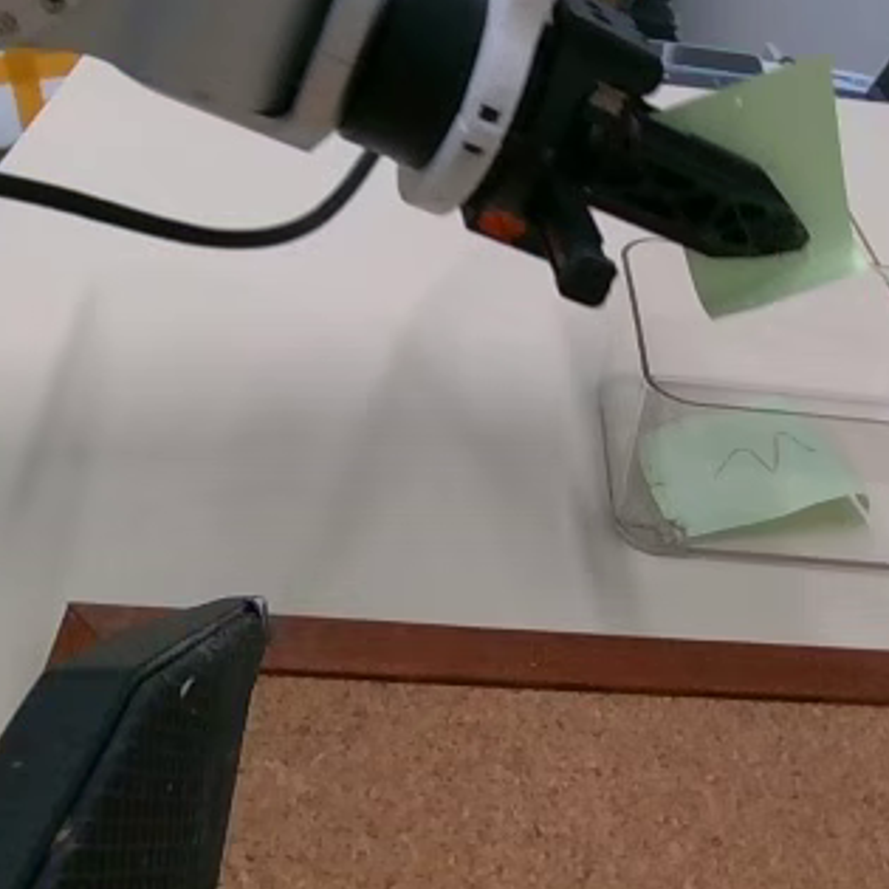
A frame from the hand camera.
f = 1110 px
The span of the green note at (x=732, y=469) along its longest direction is 6 cm.
